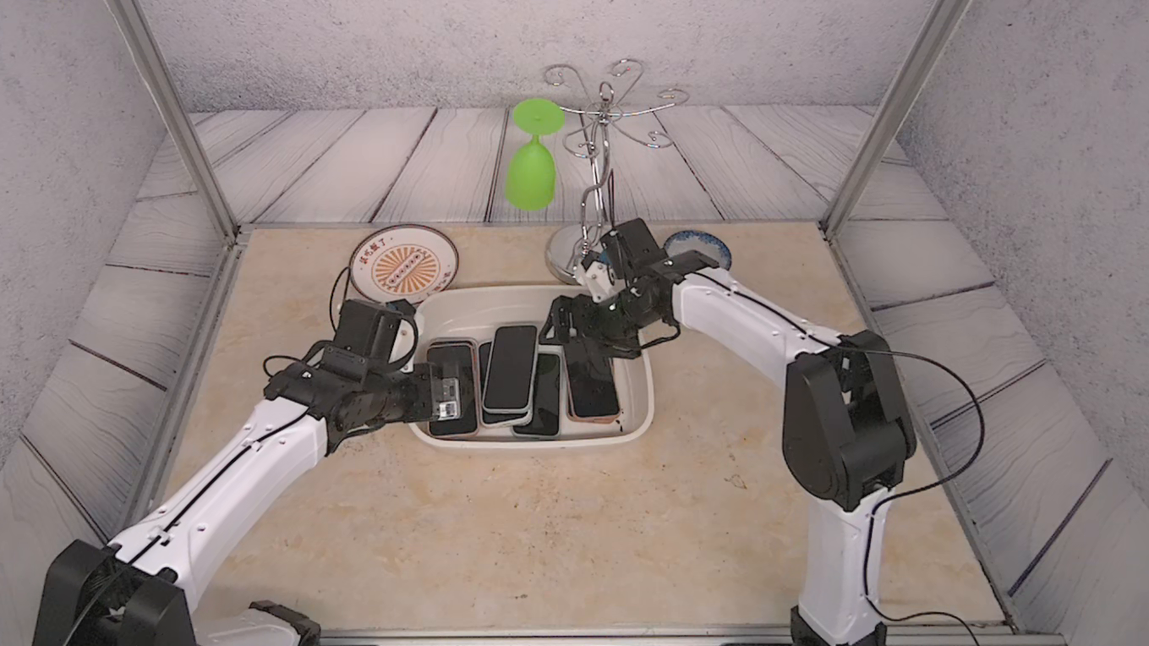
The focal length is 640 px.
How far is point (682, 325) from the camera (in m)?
0.698
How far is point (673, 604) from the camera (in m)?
0.808
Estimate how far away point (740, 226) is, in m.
1.251
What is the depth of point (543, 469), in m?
0.921
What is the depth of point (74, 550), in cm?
42.6
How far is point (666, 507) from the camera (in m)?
0.886
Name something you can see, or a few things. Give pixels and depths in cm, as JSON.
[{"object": "green plastic wine glass", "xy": [530, 184], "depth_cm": 99.7}]
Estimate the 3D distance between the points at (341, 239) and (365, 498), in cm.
51.9
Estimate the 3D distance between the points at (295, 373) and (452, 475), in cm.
39.3
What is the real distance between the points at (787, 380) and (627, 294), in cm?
28.5
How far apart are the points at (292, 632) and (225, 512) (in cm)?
24.6
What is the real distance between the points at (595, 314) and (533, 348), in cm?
15.0
